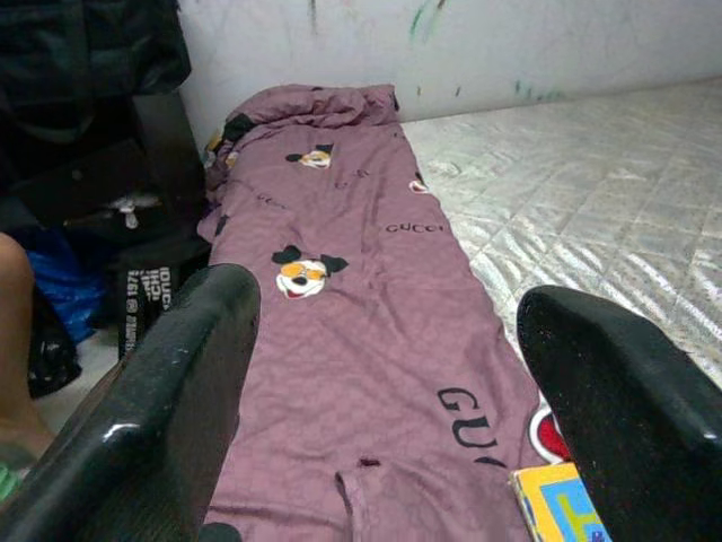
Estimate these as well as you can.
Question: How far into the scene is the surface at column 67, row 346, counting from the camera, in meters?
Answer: 1.158 m

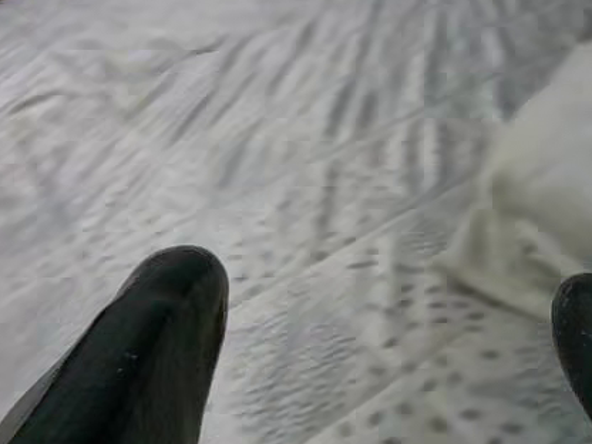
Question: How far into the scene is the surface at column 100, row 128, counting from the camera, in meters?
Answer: 0.574 m

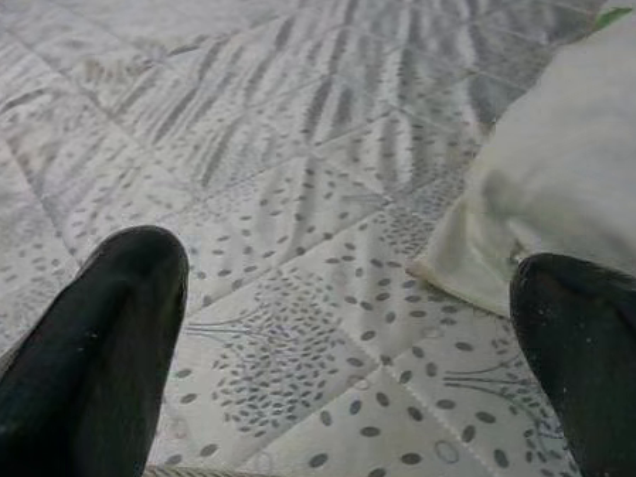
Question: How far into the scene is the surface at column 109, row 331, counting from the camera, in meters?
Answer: 0.069 m

